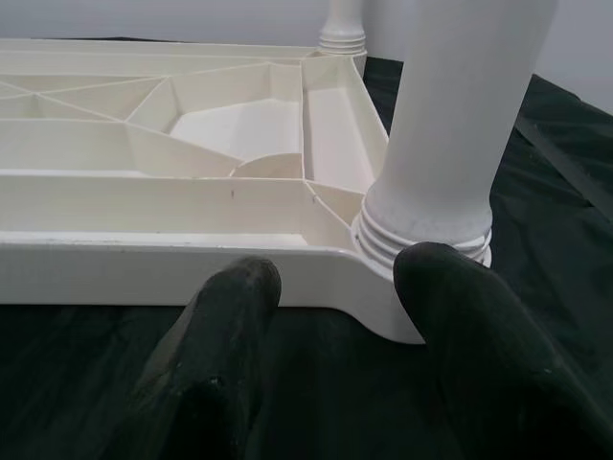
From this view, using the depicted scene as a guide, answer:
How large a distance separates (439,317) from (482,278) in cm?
1.1

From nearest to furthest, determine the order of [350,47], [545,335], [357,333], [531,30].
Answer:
[545,335], [531,30], [357,333], [350,47]

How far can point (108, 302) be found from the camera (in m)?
0.15

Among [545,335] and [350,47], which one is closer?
[545,335]

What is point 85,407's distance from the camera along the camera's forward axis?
0.410 ft

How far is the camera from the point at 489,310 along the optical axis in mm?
66

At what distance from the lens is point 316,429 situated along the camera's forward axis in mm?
119

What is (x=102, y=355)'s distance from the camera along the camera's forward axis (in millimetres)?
139

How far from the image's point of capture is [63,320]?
0.15m

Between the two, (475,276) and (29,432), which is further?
(29,432)

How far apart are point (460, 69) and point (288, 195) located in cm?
8.7

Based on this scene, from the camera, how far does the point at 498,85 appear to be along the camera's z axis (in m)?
0.10

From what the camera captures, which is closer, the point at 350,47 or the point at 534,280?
the point at 534,280

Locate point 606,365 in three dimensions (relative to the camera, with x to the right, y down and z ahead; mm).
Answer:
(107, 50, 138)

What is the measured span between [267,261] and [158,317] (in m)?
0.08

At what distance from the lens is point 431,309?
0.08 m

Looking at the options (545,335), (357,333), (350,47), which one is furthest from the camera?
(350,47)

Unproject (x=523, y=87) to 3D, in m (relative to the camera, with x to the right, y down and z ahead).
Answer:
(0.060, -0.038, 0.106)

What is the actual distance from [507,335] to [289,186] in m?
0.12

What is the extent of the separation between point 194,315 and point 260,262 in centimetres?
2.5

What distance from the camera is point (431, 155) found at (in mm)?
114

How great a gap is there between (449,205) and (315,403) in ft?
0.25

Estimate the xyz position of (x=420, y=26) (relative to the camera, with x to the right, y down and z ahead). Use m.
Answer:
(0.031, -0.054, 0.104)
